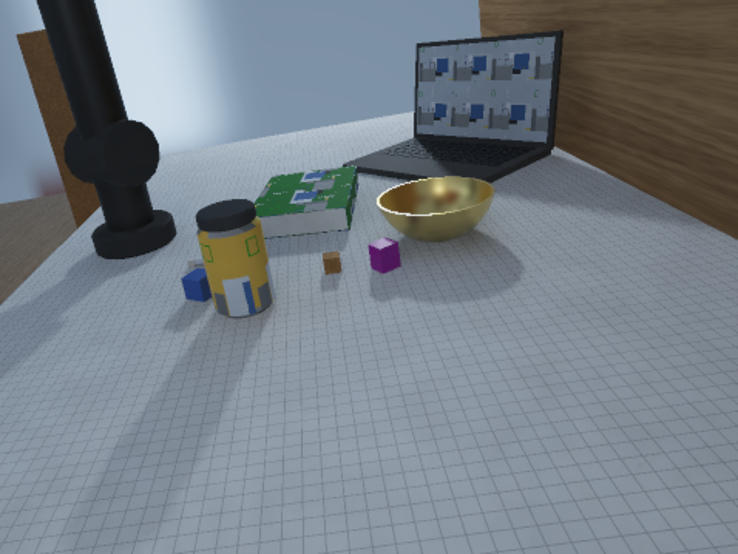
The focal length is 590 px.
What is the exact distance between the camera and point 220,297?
24.15 inches

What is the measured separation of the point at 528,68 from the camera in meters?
1.011

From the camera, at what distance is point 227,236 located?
1.901 ft

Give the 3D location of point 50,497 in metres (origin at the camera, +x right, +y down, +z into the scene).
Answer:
(-0.230, 0.159, 0.414)

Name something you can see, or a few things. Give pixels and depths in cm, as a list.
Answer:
- laptop (477, 108): 110.1 cm
- book (308, 202): 84.8 cm
- block (385, 255): 67.7 cm

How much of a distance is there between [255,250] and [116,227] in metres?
0.351

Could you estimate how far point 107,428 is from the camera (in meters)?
0.480

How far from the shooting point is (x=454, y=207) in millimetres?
805

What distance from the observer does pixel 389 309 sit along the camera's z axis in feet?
1.994

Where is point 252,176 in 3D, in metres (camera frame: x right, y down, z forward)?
(-0.238, -0.205, 1.166)

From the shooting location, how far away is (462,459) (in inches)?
16.32

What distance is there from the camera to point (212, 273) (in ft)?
1.981
